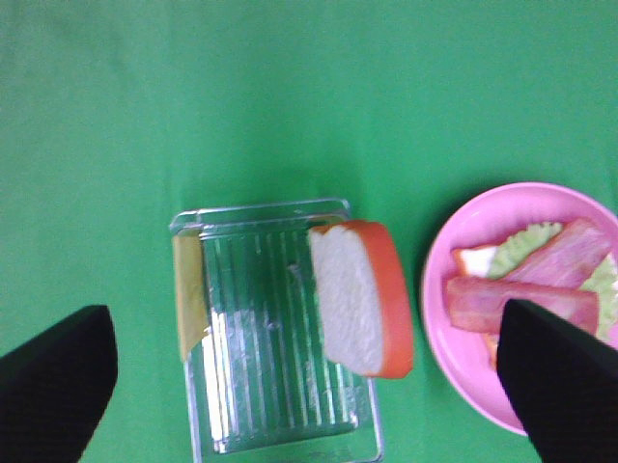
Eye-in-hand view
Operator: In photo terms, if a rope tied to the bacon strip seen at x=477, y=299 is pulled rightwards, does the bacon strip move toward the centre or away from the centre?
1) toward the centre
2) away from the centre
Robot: 2
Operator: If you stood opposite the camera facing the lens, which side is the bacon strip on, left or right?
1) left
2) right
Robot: 1
